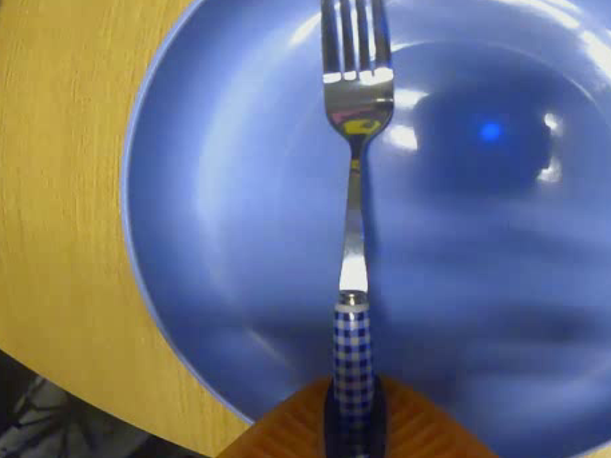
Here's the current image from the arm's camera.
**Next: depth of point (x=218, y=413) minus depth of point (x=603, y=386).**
The front-to-back separation from point (x=603, y=386) back to point (x=218, y=413) is 3.0 inches.

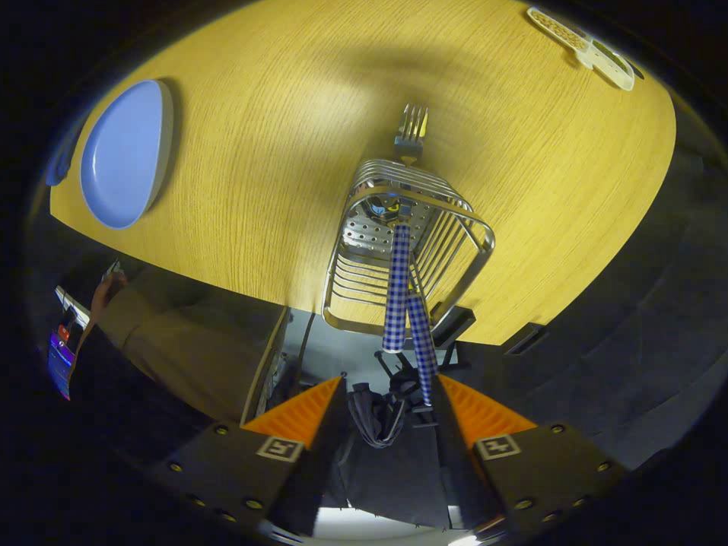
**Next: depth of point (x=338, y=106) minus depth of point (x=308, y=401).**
The front-to-back separation from point (x=308, y=401) back to point (x=338, y=106) is 2.1 inches.

